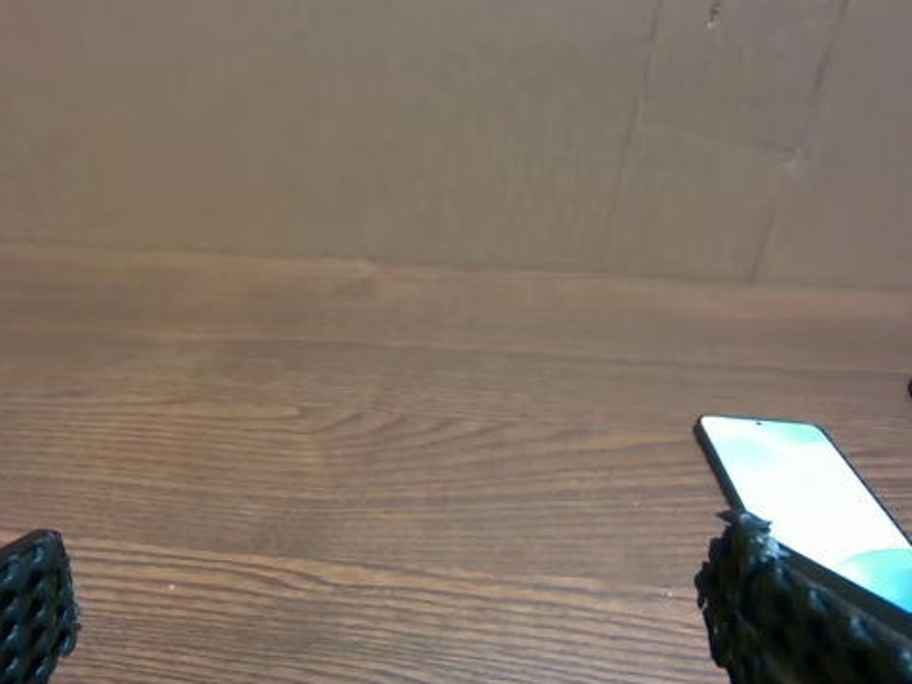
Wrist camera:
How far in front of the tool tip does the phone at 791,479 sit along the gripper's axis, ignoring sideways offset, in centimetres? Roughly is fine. 20 centimetres ahead.
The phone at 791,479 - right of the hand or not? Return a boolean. True
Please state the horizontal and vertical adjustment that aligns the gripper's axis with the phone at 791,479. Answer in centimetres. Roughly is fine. Shift 23 centimetres right and 15 centimetres down.
